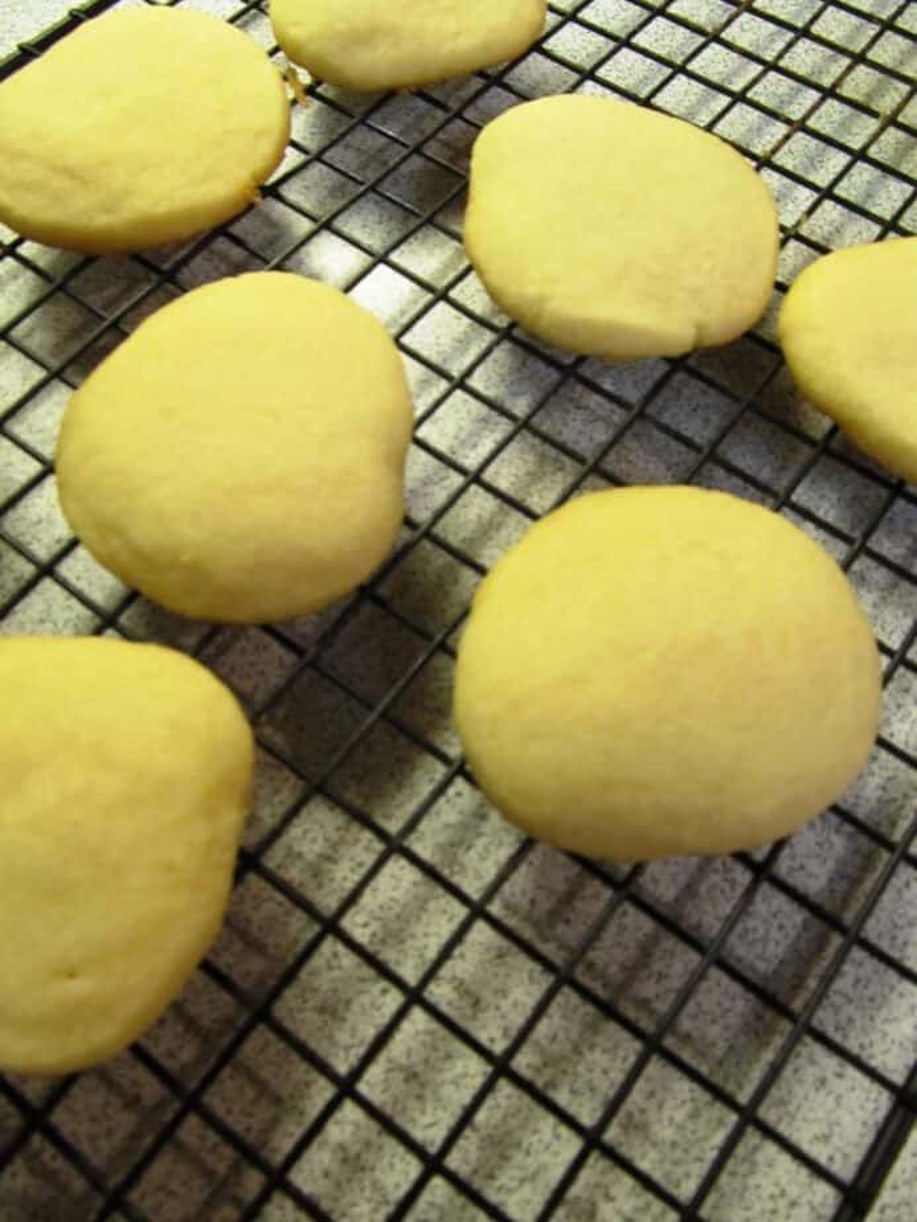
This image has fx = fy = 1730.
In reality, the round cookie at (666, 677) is 7cm wide.
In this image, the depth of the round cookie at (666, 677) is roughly 28cm.
